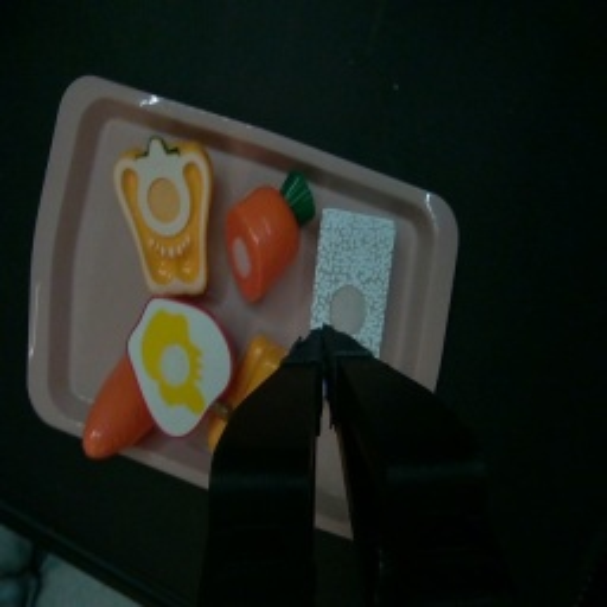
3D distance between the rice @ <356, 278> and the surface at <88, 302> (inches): 6.5
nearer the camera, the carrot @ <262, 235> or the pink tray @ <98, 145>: carrot
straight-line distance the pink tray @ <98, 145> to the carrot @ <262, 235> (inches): 4.6
